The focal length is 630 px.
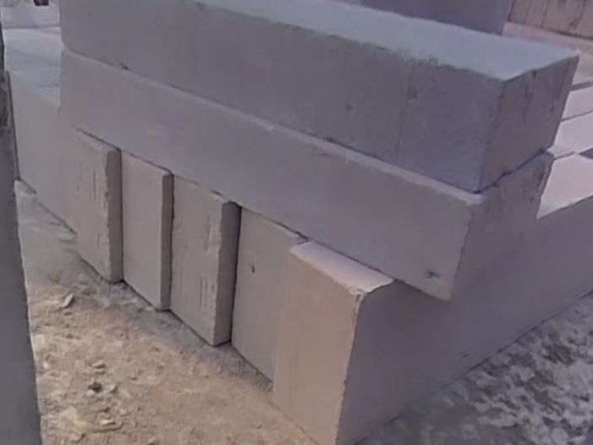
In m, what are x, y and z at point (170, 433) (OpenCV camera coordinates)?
(-0.132, 0.220, 0.660)

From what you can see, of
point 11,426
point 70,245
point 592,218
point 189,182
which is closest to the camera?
point 11,426

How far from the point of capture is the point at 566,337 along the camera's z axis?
35.99 inches

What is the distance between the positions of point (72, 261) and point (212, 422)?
0.407m

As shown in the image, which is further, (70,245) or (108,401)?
(70,245)

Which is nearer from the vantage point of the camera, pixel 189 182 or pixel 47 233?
pixel 189 182

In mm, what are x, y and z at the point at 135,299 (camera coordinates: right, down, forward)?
(-224, 108, 880)

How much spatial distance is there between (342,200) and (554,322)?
0.510m

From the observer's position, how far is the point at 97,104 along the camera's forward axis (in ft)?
2.679

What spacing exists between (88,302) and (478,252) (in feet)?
1.792

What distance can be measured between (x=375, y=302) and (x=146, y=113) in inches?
15.65

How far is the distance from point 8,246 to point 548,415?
2.290ft

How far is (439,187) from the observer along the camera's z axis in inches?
21.54

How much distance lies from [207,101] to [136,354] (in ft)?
1.051

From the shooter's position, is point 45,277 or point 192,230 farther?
point 45,277

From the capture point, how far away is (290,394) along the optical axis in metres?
0.693

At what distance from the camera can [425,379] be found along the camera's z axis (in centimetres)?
73.1

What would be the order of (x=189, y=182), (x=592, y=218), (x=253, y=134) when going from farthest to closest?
(x=592, y=218), (x=189, y=182), (x=253, y=134)

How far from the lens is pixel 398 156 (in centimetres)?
57.6

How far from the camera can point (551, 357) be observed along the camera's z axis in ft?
2.837

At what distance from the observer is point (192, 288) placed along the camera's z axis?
2.662 ft

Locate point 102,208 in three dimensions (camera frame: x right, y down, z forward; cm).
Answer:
(-26.8, -1.9, 87.5)

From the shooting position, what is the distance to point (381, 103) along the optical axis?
57.2cm
